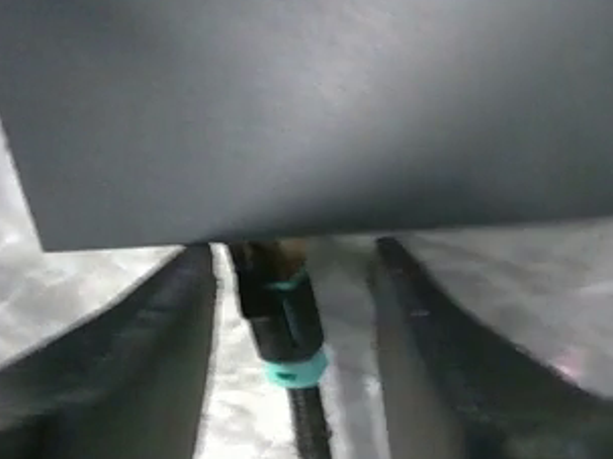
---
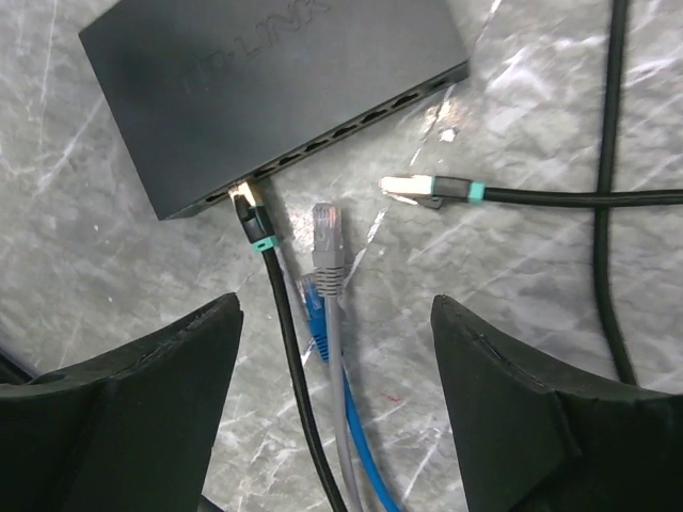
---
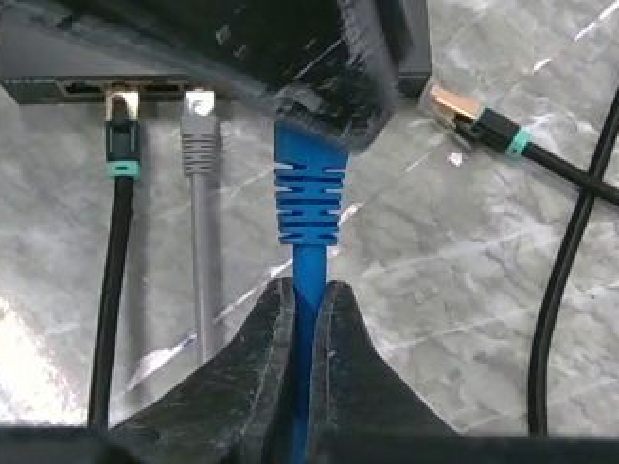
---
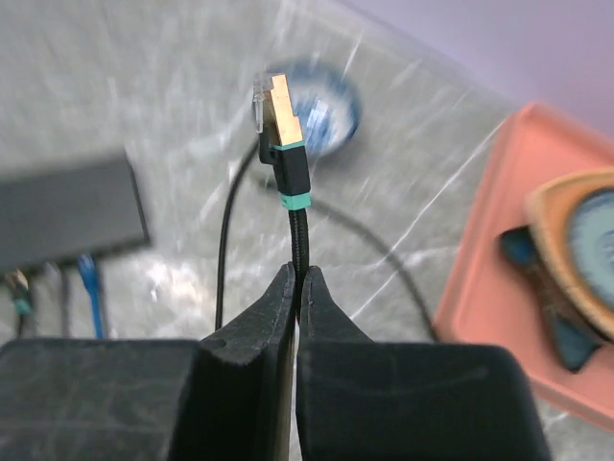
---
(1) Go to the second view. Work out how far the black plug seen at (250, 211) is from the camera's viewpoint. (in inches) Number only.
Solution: 7.8
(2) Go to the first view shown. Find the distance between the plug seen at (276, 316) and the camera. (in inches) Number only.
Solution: 5.8
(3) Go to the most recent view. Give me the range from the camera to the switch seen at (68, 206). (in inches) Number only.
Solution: 14.1
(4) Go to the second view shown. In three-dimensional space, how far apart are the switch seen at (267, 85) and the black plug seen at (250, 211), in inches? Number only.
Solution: 2.2
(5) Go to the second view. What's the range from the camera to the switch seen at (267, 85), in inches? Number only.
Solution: 7.1
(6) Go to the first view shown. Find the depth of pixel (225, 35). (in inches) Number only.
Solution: 4.7
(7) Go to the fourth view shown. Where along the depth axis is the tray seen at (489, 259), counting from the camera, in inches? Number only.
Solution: 16.3
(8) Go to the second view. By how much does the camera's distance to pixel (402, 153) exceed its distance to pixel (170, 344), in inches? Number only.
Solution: 3.7
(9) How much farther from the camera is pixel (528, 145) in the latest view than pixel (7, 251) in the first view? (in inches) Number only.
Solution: 11.3
